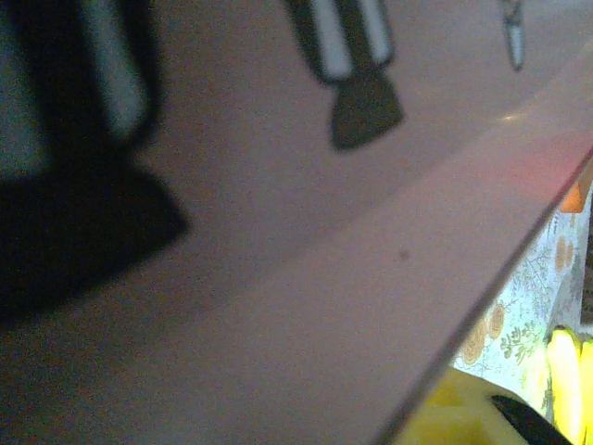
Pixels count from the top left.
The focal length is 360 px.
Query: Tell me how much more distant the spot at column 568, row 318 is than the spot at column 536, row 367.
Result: 7.9 cm, approximately.
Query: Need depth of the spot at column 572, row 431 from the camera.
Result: Close to 36.9 cm.
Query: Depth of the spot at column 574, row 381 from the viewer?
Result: About 35.2 cm from the camera.
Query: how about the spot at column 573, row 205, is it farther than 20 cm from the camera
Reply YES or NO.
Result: YES
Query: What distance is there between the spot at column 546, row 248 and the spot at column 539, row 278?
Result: Estimated: 3.1 cm.
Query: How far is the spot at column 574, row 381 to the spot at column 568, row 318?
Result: My estimate is 10.5 cm.
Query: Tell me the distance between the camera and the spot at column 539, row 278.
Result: Looks like 33.9 cm.
